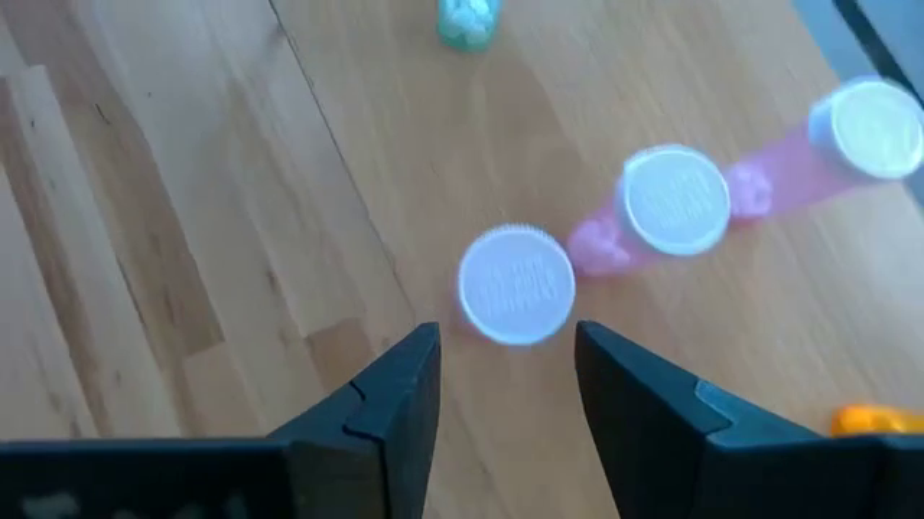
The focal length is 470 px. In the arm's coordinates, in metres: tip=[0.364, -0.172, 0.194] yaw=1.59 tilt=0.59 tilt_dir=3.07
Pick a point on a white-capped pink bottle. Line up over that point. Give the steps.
White-capped pink bottle: at (516, 283)
Where the gripper would land: (516, 339)
Offset right in the image ≈ 0.000 m
Offset up in the image ≈ 0.013 m
Image right, in the arm's axes = (cos(yaw), sin(yaw)) = (cos(1.59), sin(1.59)) = (-0.019, 1.000)
Image up, in the arm's axes = (-sin(yaw), cos(yaw)) = (-1.000, -0.019)
Move = offset right · image right + offset up · image up = 0.000 · (-0.019, 1.000) + 0.013 · (-1.000, -0.019) = (-0.013, 0.000) m
Target = tip + move = (0.364, -0.172) + (-0.013, 0.000) = (0.351, -0.172) m
Length of the move = √((-0.013)² + 0.000²) = 0.013 m
Already lined up (within 0.02 m)? 0.013 < 0.02, so yes
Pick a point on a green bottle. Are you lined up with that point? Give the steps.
Green bottle: at (465, 22)
Where the gripper would land: (516, 339)
Offset right in the image ≈ -0.011 m
Offset up in the image ≈ 0.117 m
Image right, in the arm's axes = (cos(yaw), sin(yaw)) = (cos(1.59), sin(1.59)) = (-0.019, 1.000)
Image up, in the arm's axes = (-sin(yaw), cos(yaw)) = (-1.000, -0.019)
Move = offset right · image right + offset up · image up = -0.011 · (-0.019, 1.000) + 0.117 · (-1.000, -0.019) = (-0.117, -0.013) m
Target = tip + move = (0.364, -0.172) + (-0.117, -0.013) = (0.247, -0.185) m
Length of the move = √((-0.117)² + (-0.013)²) = 0.118 m
Lined up (within 0.02 m)? 0.118 ≥ 0.02, so no
